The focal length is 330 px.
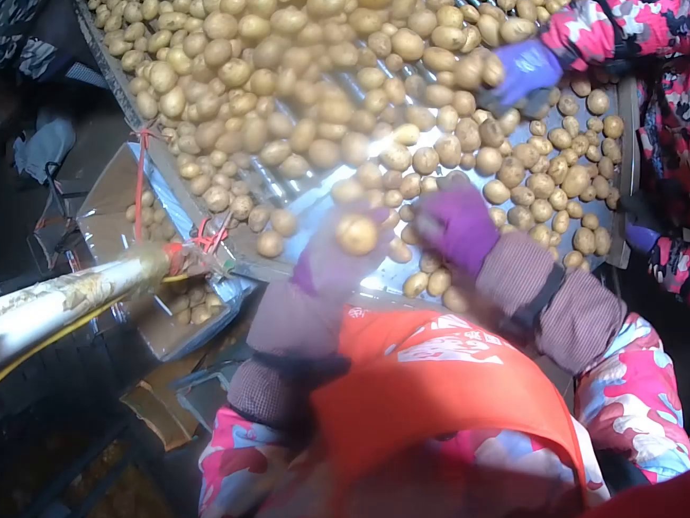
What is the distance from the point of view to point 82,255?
0.74 m

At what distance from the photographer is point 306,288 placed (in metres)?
0.38

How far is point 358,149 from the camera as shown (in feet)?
1.59

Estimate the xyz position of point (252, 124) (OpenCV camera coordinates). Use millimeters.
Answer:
(-149, -222, 487)

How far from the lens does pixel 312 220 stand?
1.773 feet

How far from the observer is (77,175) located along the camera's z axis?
4.100ft

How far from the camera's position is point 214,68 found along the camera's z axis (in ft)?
1.38

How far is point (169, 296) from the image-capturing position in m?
0.66

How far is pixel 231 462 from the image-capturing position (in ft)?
0.91

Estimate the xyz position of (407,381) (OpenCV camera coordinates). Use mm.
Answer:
(40, 77, 194)

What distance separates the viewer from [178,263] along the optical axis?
395 mm

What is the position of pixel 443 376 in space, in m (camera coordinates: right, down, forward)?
(0.066, 0.077, 0.199)
